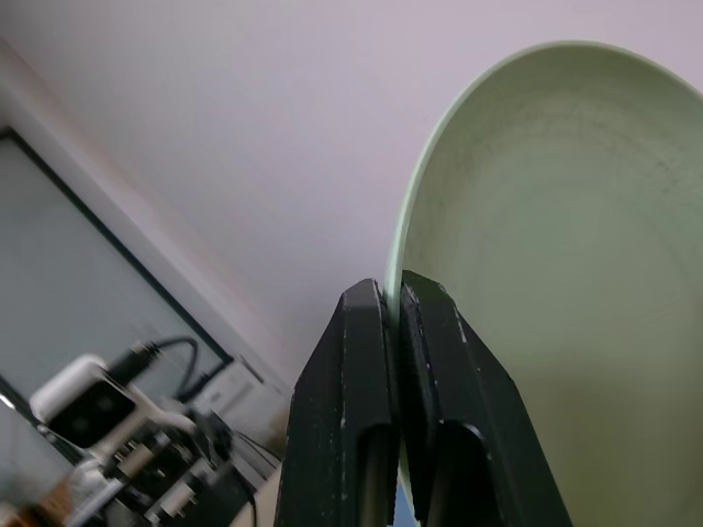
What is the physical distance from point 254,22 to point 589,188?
818 millimetres

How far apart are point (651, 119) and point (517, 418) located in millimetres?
148

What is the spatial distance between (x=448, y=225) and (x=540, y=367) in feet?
0.17

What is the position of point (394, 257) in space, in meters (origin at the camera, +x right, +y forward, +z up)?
(0.010, 0.087, 0.001)

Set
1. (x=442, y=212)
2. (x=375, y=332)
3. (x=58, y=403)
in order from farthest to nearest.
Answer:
(x=58, y=403)
(x=442, y=212)
(x=375, y=332)

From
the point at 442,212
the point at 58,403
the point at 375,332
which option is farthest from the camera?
the point at 58,403

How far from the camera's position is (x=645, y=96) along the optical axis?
152 millimetres

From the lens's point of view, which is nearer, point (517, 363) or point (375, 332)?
point (375, 332)

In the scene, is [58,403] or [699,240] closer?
[699,240]

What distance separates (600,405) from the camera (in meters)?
0.13

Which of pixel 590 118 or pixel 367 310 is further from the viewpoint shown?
pixel 590 118

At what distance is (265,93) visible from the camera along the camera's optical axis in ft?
2.83

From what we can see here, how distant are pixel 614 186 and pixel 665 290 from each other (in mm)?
42

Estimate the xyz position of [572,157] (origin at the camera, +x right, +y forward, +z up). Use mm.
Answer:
(79, 150, 36)

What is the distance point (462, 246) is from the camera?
12.6cm

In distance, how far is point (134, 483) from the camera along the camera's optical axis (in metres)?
0.26

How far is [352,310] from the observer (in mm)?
76

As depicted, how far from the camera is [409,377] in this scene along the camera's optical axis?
0.07m

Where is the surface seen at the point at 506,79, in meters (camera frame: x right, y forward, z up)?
(0.045, 0.119, 0.050)

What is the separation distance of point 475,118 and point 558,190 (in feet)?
0.16

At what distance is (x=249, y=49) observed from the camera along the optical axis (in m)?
0.84

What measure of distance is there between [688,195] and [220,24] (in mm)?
880

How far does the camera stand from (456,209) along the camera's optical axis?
0.12m
